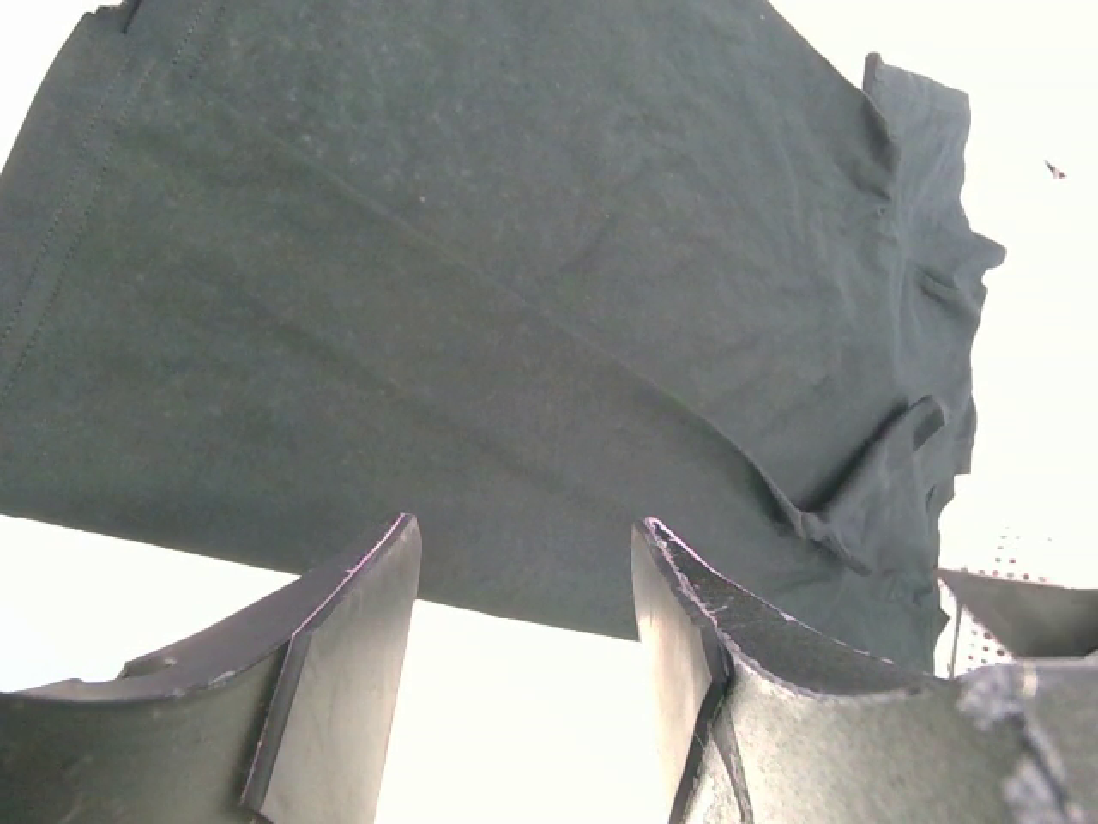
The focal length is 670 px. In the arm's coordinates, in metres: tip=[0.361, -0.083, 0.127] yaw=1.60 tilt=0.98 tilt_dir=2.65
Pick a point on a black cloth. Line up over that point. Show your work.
Black cloth: at (527, 275)
Spot straight below the gripper: (336, 474)
Offset right in the picture ~ 0.083 m
Offset up in the picture ~ 0.081 m
Picture right, in the arm's axes = (cos(yaw), sin(yaw)) = (cos(1.60), sin(1.60)) = (-0.029, 1.000)
Picture up, in the arm's axes = (-sin(yaw), cos(yaw)) = (-1.000, -0.029)
Move = offset right * picture right + offset up * picture up = 0.083 * (-0.029, 1.000) + 0.081 * (-1.000, -0.029) = (-0.083, 0.081) m
Goal = tip + move = (0.361, -0.083) + (-0.083, 0.081) = (0.278, -0.002) m
Length of the move = sqrt((-0.083)**2 + 0.081**2) = 0.116 m
Lined up to begin with (within 0.02 m)? 0.116 >= 0.02, so no
